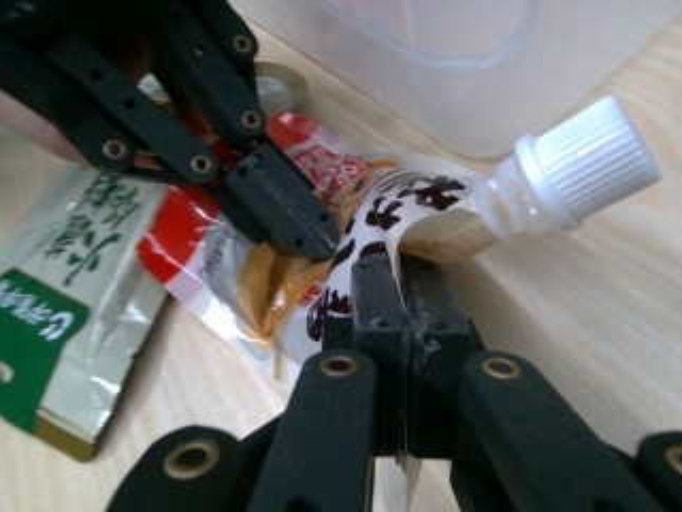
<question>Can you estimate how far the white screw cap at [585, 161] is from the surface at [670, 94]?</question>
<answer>Around 113 mm.</answer>
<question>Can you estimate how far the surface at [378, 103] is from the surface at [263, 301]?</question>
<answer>Around 99 mm.</answer>
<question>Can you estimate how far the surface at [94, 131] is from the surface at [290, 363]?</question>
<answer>Around 87 mm.</answer>
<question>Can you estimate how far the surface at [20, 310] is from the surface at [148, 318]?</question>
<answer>Around 63 mm.</answer>
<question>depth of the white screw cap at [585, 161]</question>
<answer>Around 75 mm.</answer>
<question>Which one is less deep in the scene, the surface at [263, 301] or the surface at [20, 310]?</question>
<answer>The surface at [263, 301].</answer>
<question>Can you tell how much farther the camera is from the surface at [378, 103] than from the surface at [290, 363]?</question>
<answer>Around 48 mm.</answer>
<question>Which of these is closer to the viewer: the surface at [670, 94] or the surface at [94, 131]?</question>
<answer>The surface at [94, 131].</answer>
